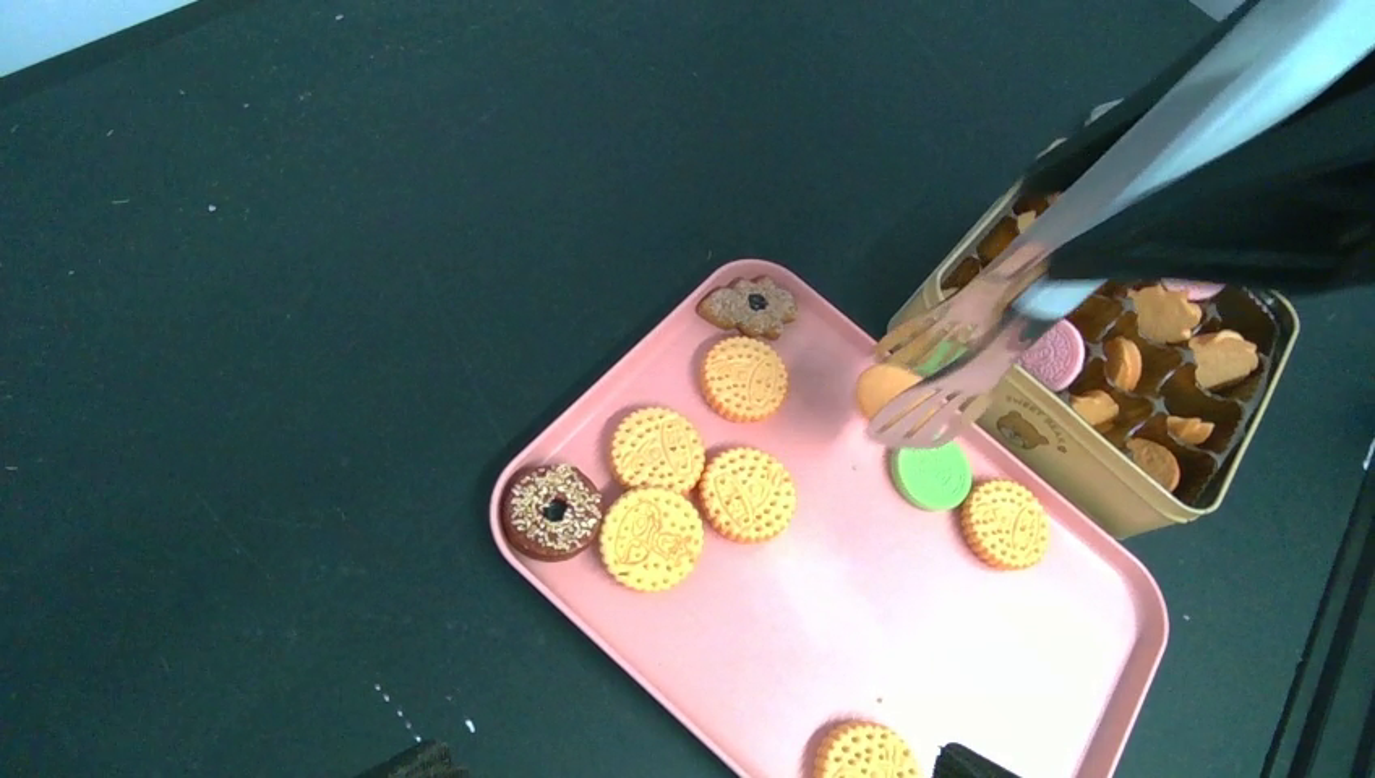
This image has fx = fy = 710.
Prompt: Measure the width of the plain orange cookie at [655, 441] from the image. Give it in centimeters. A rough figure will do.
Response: 4 centimeters

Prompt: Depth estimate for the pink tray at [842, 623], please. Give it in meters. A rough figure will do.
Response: 0.34 meters

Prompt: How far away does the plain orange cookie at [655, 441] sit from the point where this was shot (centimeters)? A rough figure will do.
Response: 34 centimeters

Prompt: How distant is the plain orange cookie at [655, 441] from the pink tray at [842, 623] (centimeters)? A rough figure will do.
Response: 12 centimeters

